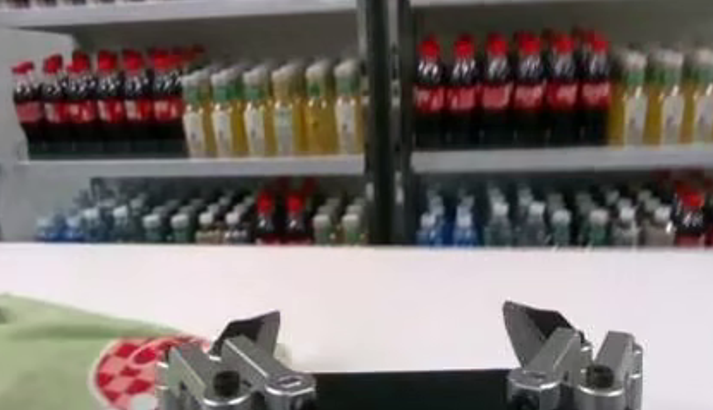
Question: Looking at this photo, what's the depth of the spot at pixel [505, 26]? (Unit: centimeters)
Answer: Roughly 143.5 cm

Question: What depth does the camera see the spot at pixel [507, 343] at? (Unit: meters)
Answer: Roughly 0.400 m

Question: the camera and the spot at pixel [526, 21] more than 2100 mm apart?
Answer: No

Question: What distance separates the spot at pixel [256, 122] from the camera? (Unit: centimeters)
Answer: Roughly 132.1 cm

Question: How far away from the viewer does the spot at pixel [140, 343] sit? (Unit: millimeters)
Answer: Roughly 356 mm

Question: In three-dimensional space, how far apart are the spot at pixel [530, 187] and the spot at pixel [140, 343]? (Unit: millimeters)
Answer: Roughly 1218 mm

